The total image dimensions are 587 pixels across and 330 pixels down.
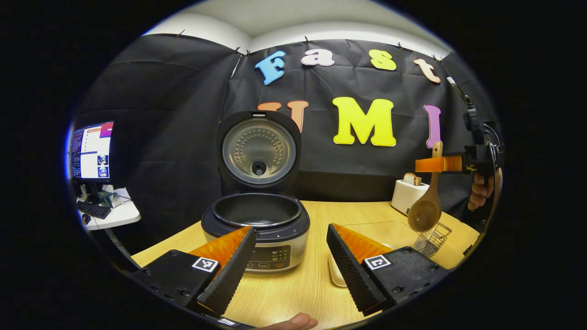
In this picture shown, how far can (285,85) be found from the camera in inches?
30.21

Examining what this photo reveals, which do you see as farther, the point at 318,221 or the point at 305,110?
the point at 305,110

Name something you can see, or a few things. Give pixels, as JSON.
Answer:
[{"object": "lid-up silver rice cooker", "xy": [257, 224]}, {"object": "wire chopstick holder", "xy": [432, 238]}]

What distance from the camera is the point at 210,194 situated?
0.801 meters

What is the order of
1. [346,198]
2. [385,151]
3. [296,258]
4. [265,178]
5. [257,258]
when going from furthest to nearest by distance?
[346,198] → [385,151] → [265,178] → [296,258] → [257,258]

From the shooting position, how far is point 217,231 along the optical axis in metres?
0.184

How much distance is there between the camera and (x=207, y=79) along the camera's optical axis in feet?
2.249

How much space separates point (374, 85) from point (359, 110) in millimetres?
218

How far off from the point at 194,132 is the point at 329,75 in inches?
34.39

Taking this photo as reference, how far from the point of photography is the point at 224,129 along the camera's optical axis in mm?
304

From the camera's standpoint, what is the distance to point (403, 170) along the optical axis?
1.915ft

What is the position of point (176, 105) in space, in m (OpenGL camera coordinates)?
(-0.680, 0.403, -0.571)

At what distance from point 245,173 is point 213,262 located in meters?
0.319

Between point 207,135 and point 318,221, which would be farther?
point 207,135

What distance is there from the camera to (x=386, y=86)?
0.555m

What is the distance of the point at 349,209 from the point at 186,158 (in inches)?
36.14

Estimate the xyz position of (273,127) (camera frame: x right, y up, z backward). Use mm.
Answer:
(-45, 102, -325)

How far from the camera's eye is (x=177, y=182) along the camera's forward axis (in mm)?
632
